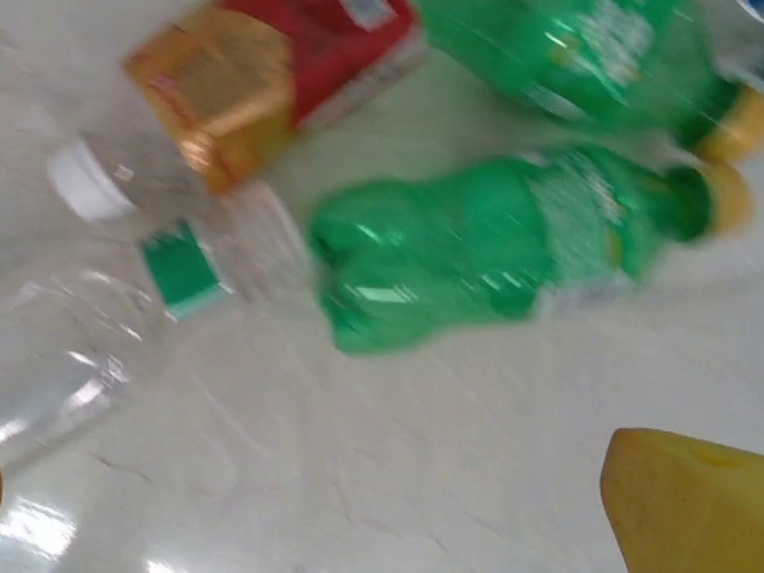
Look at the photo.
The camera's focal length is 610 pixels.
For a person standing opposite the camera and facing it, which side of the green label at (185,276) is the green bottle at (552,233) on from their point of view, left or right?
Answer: Left
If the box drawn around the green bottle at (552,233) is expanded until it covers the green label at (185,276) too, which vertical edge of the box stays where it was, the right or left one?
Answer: Right
